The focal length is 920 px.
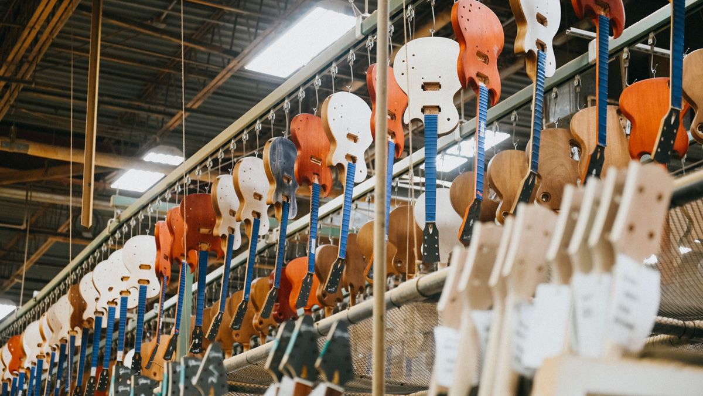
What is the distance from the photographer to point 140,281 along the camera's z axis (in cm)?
563

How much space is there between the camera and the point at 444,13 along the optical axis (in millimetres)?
7805

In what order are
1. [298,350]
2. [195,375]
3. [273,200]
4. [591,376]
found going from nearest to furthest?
[591,376]
[298,350]
[195,375]
[273,200]

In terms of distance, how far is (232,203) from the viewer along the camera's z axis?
4387 millimetres

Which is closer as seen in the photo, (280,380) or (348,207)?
(280,380)

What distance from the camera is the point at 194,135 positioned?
11203 mm

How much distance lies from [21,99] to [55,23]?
306 centimetres

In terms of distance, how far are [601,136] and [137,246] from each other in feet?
12.0

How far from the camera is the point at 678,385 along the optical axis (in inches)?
42.7

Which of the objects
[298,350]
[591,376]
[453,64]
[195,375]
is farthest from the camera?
[453,64]

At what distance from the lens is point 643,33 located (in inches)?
127

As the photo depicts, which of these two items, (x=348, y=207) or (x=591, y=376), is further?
(x=348, y=207)

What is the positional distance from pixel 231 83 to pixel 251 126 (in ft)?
17.9

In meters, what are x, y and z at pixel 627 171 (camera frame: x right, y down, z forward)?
(0.35, -0.03, 1.17)

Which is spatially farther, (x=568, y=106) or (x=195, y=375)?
(x=568, y=106)

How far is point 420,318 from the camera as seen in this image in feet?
9.82

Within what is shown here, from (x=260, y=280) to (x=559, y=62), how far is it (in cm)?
506

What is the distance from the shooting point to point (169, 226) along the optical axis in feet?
16.3

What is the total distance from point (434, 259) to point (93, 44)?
369cm

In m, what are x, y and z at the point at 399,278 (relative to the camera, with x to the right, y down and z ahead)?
(0.24, 0.41, 4.63)

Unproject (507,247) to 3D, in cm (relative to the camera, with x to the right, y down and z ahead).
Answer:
(22, 7, 131)

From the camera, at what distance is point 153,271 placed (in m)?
5.63

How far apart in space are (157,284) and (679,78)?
4042 mm
